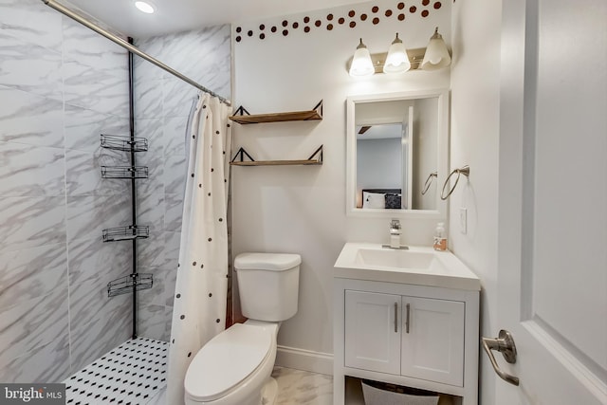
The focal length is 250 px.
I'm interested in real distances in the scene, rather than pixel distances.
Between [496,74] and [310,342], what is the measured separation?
6.04 ft

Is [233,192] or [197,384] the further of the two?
[233,192]

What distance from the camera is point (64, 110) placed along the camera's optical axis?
64.3 inches

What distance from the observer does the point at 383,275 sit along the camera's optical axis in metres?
1.21

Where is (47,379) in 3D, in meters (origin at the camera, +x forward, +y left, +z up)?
(1.55, 1.56, -1.08)

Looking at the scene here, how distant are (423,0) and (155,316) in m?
3.00

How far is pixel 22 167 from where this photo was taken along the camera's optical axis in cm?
143

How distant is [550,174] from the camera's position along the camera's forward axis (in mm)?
438

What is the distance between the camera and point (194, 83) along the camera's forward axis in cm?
164

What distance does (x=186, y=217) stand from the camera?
5.04 ft

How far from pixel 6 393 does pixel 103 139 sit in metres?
1.57

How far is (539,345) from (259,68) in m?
2.02

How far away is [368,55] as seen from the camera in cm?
157

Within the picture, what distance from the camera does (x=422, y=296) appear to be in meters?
1.17

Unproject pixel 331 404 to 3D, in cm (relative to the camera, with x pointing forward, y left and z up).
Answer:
(151, -17, -120)

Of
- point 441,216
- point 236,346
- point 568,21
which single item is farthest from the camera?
point 441,216

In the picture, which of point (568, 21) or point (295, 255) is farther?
point (295, 255)

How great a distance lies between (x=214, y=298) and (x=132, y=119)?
5.25ft

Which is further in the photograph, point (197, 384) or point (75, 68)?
point (75, 68)

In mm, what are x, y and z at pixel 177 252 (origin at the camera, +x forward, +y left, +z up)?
(2059, 1017, -407)

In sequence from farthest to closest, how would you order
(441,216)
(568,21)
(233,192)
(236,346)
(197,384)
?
(233,192) > (441,216) > (236,346) > (197,384) > (568,21)

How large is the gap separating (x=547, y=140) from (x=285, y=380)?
1.89m

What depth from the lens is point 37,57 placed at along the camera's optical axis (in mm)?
1500
